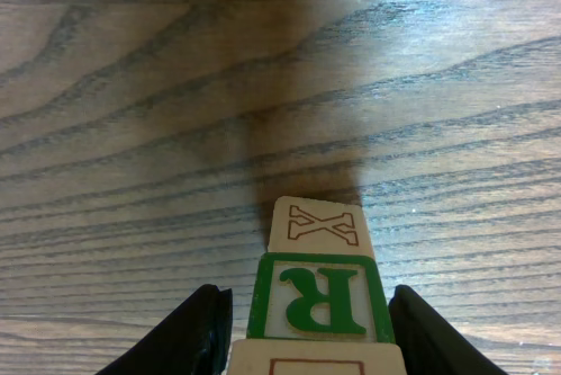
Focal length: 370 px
What distance along the pointing axis separates the jaws from the stray cube @ (317, 226)? Answer in a sentence.
Measured along the approach axis, the fingertips are short of the stray cube @ (317, 226) by 0.020 m.
To line the tool tip up with the stray cube @ (317, 226), do you move up or down in the image? Answer in a sentence.
Per the wrist feed, pointing the jaws at the stray cube @ (317, 226) needs a move up.
Q: lateral offset of the stray cube @ (317, 226) from the end effector's fingertips. Answer in a sentence.
For the fingers to line up with the stray cube @ (317, 226), the hand should shift 0.006 m right.
